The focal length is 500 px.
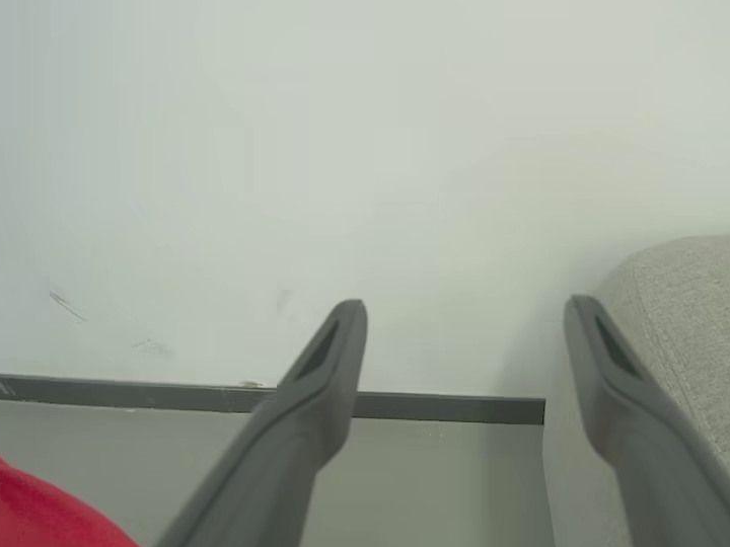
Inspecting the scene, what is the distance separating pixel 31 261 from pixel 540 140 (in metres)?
0.532

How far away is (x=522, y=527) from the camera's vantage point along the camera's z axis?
1.598ft

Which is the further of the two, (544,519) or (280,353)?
(280,353)

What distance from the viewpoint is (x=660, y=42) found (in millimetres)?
326

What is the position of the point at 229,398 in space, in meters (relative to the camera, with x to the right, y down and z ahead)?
(-0.167, 0.158, 0.650)

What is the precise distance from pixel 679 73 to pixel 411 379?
406 mm

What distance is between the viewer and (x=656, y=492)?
59 millimetres

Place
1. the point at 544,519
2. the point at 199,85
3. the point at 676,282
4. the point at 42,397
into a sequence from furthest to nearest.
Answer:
the point at 42,397 → the point at 544,519 → the point at 199,85 → the point at 676,282

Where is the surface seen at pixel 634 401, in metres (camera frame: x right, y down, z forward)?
(0.041, 0.020, 0.071)

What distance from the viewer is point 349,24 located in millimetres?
369

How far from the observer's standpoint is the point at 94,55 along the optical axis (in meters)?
0.422

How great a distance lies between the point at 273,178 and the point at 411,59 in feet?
0.525

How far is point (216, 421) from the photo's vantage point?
650mm

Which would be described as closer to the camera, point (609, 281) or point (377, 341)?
point (609, 281)

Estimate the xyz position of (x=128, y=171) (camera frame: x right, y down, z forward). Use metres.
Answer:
(-0.209, -0.091, 0.481)

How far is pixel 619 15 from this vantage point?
0.323m

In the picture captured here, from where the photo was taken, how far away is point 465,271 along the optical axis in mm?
479

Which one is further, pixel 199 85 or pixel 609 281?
pixel 199 85

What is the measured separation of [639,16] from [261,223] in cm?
35.3

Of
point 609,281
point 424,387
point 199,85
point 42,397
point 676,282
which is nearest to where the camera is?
point 676,282

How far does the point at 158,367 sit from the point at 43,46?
36.6 centimetres

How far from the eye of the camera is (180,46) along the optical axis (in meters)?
0.404

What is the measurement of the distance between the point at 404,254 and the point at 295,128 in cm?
14.8
